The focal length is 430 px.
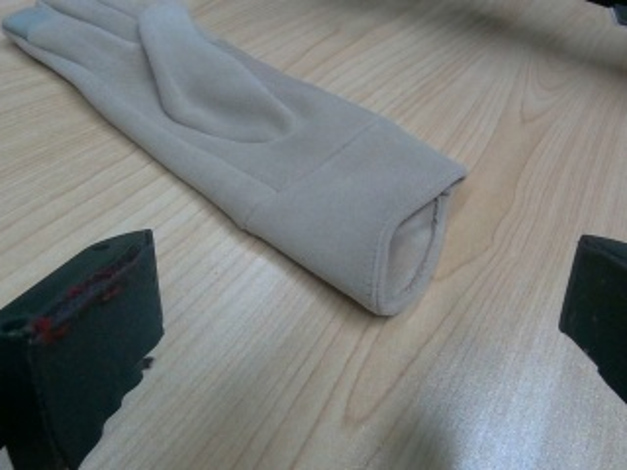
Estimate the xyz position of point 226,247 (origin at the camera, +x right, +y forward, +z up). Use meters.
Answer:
(-0.030, 0.148, -0.004)

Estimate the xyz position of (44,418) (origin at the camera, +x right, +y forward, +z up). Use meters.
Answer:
(-0.037, 0.058, -0.025)

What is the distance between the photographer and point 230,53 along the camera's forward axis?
0.764 ft

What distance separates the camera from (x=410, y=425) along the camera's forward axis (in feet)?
0.375

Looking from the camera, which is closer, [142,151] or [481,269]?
[481,269]

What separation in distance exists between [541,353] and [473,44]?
0.742ft

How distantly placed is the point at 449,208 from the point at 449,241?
0.019 metres

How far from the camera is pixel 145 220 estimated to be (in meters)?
0.153

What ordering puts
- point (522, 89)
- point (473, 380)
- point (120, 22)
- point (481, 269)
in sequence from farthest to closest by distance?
point (522, 89)
point (120, 22)
point (481, 269)
point (473, 380)

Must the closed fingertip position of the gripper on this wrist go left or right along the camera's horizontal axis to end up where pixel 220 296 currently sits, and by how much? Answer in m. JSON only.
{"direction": "left", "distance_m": 0.041}

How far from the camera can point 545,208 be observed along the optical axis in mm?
180

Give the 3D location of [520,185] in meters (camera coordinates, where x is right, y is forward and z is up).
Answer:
(0.093, 0.188, 0.022)

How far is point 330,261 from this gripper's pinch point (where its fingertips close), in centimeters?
3.1

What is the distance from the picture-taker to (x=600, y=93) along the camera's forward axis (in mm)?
256

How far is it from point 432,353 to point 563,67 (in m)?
0.242

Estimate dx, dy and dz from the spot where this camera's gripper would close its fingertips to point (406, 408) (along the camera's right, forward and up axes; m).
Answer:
(0.014, 0.004, -0.041)

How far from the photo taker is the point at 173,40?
207 millimetres

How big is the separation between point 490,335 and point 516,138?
12.1 centimetres

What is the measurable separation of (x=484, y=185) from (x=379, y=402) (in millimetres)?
112

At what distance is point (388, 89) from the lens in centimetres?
23.1

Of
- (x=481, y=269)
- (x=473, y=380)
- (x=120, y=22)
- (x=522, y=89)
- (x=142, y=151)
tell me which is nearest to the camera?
(x=473, y=380)

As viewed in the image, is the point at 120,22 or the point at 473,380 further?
the point at 120,22

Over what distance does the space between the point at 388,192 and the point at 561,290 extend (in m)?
0.072

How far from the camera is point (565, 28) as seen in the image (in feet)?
1.049

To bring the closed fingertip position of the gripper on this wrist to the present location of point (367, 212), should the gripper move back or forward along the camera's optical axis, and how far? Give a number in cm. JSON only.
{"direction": "forward", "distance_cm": 4.7}

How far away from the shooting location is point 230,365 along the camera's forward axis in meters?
0.121
